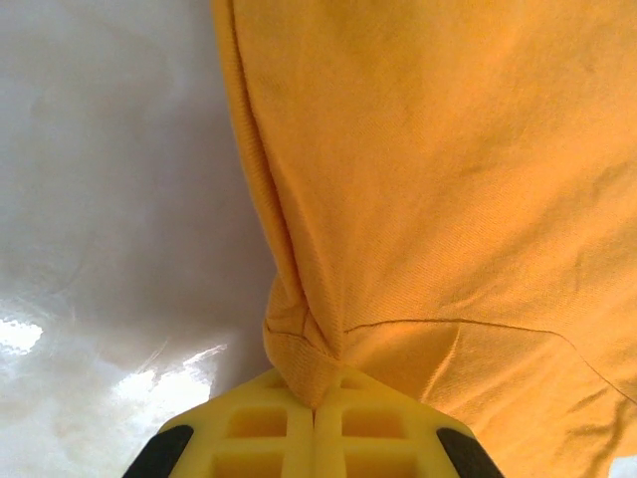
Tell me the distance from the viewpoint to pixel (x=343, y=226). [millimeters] Roughly 107 mm from the viewpoint.
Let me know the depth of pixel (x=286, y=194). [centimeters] 9.4 cm or so.
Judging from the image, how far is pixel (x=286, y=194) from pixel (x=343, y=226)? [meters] About 0.021 m, straight-line.
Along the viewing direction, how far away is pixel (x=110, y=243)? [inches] Pixel (x=110, y=243) sits about 3.7 in away.
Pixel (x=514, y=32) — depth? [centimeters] I'd say 11.0 cm.
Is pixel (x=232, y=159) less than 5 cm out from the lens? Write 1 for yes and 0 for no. 0
